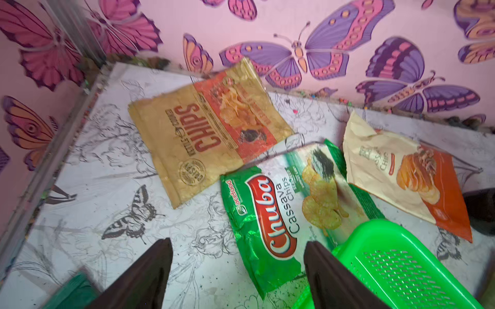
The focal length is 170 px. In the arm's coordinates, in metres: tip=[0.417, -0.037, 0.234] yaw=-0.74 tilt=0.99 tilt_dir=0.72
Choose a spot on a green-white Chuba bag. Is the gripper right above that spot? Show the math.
Green-white Chuba bag: at (284, 208)
Spot straight below the gripper: (217, 253)
Gap right in the picture ≈ 0.118 m
Gap up in the picture ≈ 0.067 m
Picture right, in the arm's axes = (cos(yaw), sin(yaw)) = (cos(-0.74), sin(-0.74)) = (0.738, -0.674)
Picture up, in the arm's axes = (-sin(yaw), cos(yaw)) = (0.674, 0.738)
Move = gap right × picture right + gap up × picture up = 0.118 × (0.738, -0.674) + 0.067 × (0.674, 0.738) = (0.132, -0.030) m
Goal = tip + move = (0.417, -0.037) + (0.132, -0.030) = (0.549, -0.067) m
Length of the move = √(0.132² + (-0.030)²) = 0.135 m
Lined up (within 0.02 m)? 0.135 ≥ 0.02, so no
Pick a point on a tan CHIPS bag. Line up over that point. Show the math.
Tan CHIPS bag: at (208, 126)
Spot straight below the gripper: (217, 253)
Gap right in the picture ≈ -0.032 m
Gap up in the picture ≈ 0.212 m
Picture right, in the arm's axes = (cos(yaw), sin(yaw)) = (cos(-0.74), sin(-0.74)) = (0.738, -0.674)
Picture up, in the arm's axes = (-sin(yaw), cos(yaw)) = (0.674, 0.738)
Move = gap right × picture right + gap up × picture up = -0.032 × (0.738, -0.674) + 0.212 × (0.674, 0.738) = (0.119, 0.178) m
Goal = tip + move = (0.417, -0.037) + (0.119, 0.178) = (0.536, 0.141) m
Length of the move = √(0.119² + 0.178²) = 0.214 m
Lined up already (within 0.02 m)? 0.214 ≥ 0.02, so no
